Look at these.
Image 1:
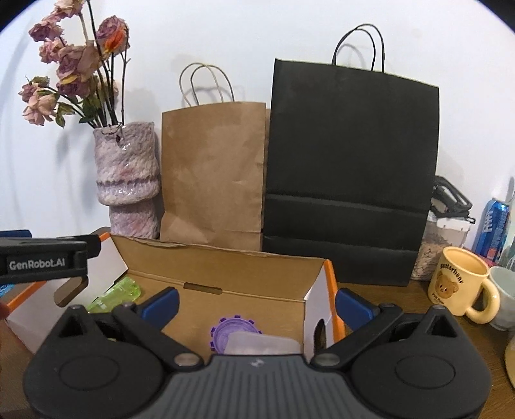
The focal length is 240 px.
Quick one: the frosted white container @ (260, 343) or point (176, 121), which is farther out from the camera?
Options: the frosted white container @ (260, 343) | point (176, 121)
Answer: point (176, 121)
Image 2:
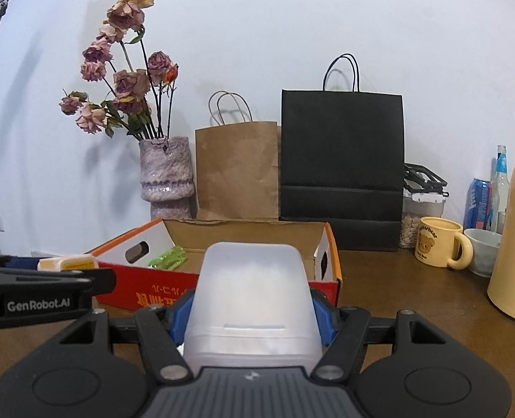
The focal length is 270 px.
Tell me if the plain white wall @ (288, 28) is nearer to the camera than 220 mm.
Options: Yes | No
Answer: No
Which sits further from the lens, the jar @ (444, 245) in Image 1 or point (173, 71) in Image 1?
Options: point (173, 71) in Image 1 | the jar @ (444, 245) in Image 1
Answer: point (173, 71) in Image 1
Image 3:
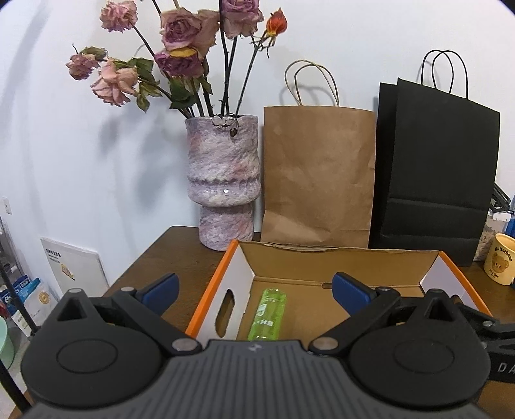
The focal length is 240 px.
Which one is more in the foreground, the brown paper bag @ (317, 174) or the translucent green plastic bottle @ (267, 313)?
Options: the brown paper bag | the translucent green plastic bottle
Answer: the translucent green plastic bottle
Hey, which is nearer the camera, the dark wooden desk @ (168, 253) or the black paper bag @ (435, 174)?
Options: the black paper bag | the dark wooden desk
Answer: the black paper bag
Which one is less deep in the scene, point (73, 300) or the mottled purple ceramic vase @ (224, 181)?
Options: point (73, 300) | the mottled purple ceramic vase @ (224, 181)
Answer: point (73, 300)
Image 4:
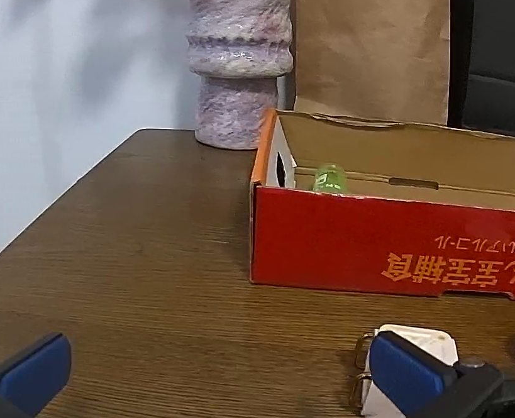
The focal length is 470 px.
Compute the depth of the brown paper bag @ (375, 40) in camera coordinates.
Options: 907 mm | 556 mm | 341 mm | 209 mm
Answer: 556 mm
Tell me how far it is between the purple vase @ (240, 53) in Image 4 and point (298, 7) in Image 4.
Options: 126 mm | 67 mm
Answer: 126 mm
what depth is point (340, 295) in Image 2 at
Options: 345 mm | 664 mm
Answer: 345 mm
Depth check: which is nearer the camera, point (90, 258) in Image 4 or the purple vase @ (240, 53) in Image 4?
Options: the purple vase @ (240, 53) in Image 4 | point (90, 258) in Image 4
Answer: point (90, 258) in Image 4
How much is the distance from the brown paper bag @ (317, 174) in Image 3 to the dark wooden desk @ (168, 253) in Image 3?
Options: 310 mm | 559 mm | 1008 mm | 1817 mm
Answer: 310 mm
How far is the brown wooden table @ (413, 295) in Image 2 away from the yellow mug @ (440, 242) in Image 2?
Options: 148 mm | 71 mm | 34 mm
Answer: 148 mm
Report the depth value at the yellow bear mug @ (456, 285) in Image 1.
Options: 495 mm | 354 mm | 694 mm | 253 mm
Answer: 253 mm
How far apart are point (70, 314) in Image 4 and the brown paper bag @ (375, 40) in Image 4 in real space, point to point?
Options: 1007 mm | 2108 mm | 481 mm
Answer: 481 mm
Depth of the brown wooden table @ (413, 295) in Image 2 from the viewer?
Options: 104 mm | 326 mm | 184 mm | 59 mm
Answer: 326 mm
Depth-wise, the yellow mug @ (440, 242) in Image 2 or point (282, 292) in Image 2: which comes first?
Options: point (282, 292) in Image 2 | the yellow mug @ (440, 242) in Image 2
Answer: point (282, 292) in Image 2
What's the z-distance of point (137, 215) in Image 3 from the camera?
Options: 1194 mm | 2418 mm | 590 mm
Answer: 590 mm
